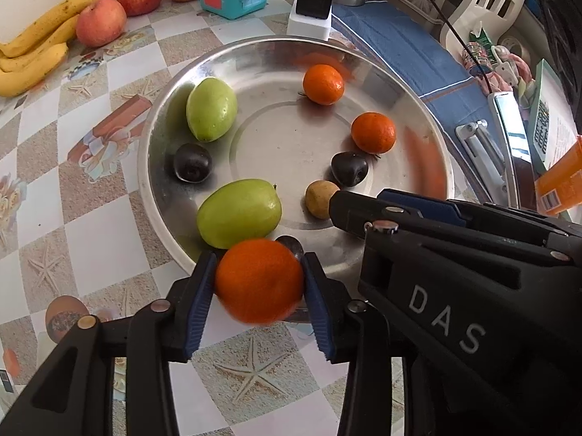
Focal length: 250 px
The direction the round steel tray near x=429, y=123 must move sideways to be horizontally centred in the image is left.
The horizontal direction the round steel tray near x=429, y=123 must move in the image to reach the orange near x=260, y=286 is left.
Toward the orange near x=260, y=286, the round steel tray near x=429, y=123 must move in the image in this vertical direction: down.
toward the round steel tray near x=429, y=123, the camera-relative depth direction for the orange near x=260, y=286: farther
